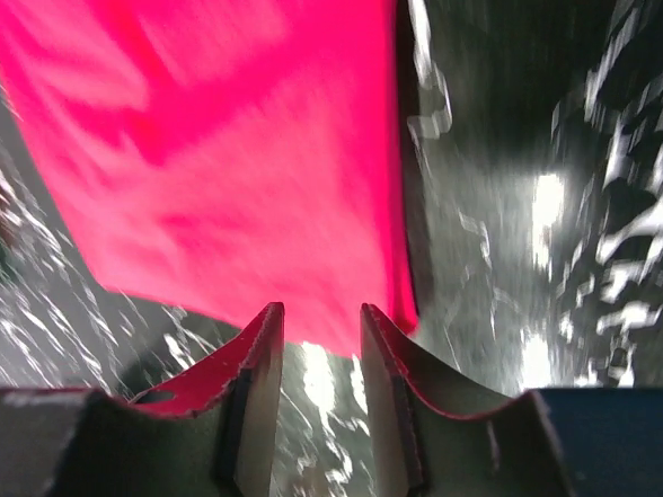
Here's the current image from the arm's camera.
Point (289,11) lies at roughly 165 mm from the camera.
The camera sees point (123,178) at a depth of 243 mm.
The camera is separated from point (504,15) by 146 mm.
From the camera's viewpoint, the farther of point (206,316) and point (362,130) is point (206,316).
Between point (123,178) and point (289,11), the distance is 136 mm.
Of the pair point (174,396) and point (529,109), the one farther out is point (529,109).
